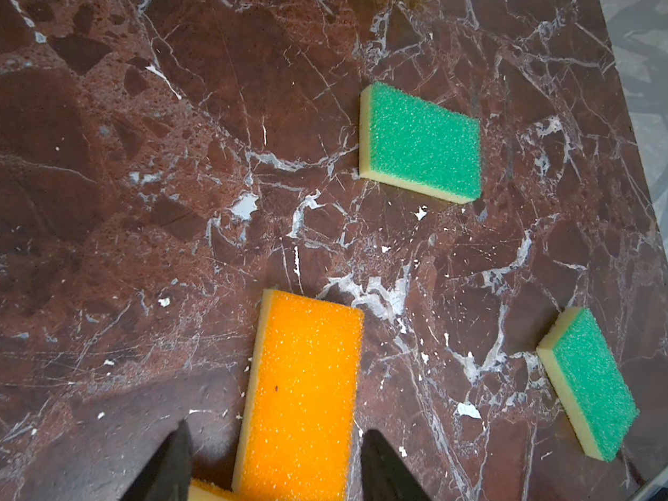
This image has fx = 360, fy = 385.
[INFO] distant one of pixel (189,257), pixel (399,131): Pixel (399,131).
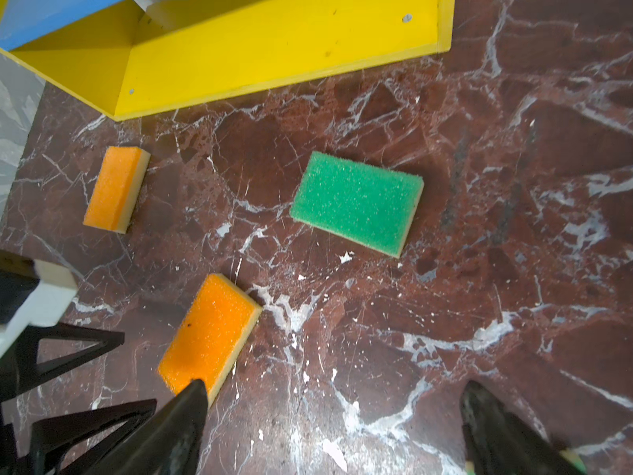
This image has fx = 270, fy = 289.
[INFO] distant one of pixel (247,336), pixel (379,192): Pixel (247,336).
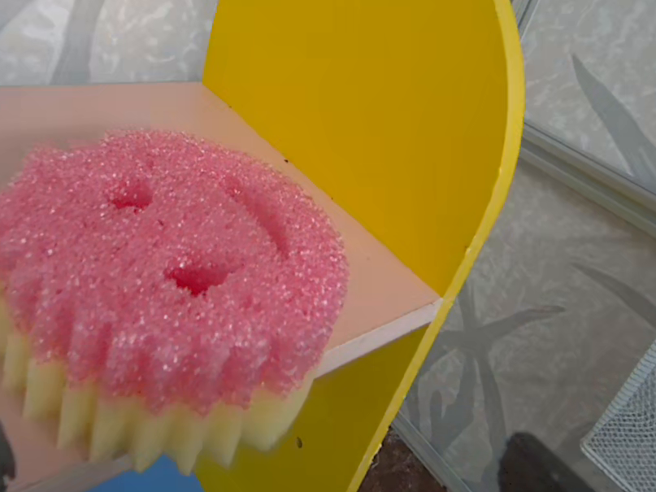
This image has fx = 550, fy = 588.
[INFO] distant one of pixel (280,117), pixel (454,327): Pixel (454,327).
